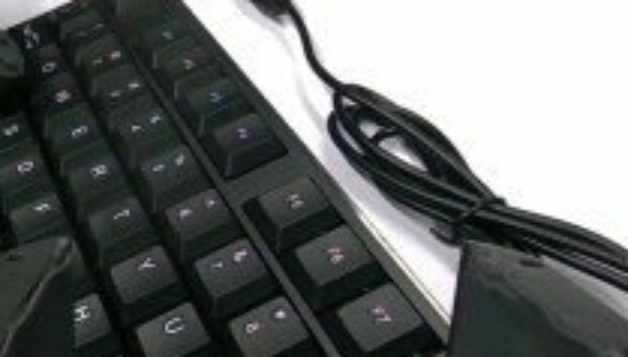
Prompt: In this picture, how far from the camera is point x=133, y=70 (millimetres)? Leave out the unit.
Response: 206

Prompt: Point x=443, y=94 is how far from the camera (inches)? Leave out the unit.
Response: 8.8

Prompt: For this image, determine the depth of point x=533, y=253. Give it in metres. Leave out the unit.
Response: 0.172

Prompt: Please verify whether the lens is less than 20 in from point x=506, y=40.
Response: yes

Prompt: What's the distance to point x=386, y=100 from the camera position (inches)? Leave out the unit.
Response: 8.6

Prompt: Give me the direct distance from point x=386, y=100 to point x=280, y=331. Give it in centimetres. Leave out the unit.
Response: 10.2

